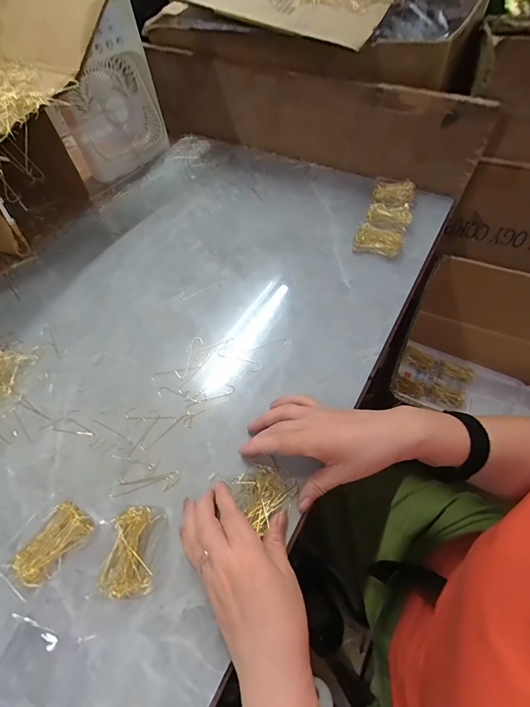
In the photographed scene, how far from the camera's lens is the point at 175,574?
307 millimetres

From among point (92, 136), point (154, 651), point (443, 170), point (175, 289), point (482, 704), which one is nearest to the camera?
point (482, 704)

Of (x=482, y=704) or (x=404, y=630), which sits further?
(x=404, y=630)

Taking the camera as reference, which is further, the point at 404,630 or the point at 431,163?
the point at 431,163

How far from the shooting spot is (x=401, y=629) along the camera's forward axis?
13.86 inches

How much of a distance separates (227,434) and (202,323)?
0.169 m

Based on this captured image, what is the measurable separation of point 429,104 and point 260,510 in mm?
641

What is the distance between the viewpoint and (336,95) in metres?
0.571

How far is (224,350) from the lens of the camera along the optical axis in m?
0.439

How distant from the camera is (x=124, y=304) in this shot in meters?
0.497

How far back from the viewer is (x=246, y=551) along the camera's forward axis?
265 mm

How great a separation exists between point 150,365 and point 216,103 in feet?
2.095

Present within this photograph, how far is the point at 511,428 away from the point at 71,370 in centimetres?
51.7

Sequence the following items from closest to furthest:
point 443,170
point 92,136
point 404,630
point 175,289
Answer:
point 404,630 < point 175,289 < point 443,170 < point 92,136

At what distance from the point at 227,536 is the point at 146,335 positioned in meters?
0.289

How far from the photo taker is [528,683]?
0.633 ft

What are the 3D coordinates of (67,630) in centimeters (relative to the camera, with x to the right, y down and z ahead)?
(-17.1, 24.0, 28.7)

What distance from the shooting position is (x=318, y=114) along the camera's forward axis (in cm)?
62.4

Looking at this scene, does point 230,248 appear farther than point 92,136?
No

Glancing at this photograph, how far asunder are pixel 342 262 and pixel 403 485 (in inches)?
14.04

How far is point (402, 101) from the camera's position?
55.4cm

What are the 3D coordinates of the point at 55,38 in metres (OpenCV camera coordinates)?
(-0.319, -0.480, 0.505)

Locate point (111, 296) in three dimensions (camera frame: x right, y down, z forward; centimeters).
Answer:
(-23.5, -8.8, 51.0)
